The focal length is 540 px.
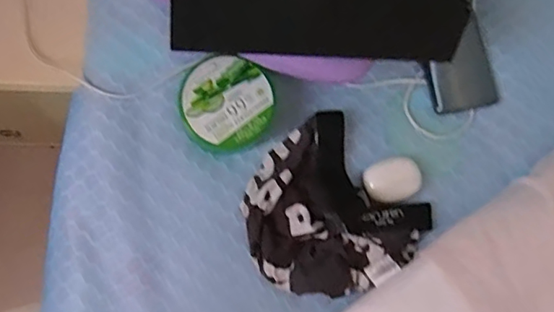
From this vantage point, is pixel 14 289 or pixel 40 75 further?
pixel 14 289

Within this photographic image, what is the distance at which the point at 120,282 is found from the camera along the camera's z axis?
54.6 centimetres

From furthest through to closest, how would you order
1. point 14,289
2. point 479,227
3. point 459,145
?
point 14,289
point 459,145
point 479,227

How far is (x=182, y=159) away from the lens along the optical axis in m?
0.578

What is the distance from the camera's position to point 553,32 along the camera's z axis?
0.644 m

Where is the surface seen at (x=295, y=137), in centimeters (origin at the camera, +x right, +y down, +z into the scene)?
(1.9, -2.0, 58.0)

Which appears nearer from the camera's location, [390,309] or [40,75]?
[390,309]

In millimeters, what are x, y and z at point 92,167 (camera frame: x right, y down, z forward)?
(-199, 13, 566)

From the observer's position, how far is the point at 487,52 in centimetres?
63.9

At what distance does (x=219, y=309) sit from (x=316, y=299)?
10.0 cm

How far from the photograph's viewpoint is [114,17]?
60.0cm

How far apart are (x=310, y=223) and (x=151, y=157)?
0.605 ft

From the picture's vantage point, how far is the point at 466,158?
613 mm

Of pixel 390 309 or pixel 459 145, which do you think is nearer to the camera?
pixel 390 309

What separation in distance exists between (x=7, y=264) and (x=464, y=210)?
0.954 m

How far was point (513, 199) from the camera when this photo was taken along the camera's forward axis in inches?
22.19

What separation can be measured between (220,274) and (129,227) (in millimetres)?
108

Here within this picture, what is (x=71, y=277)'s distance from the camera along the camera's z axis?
55.0cm

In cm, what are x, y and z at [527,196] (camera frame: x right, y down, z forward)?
(24.6, 4.0, 55.9)

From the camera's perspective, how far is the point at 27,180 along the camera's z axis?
1062mm

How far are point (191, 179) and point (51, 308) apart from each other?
0.199 m

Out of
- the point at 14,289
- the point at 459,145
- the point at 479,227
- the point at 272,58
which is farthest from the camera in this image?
the point at 14,289

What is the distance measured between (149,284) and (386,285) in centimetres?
23.7
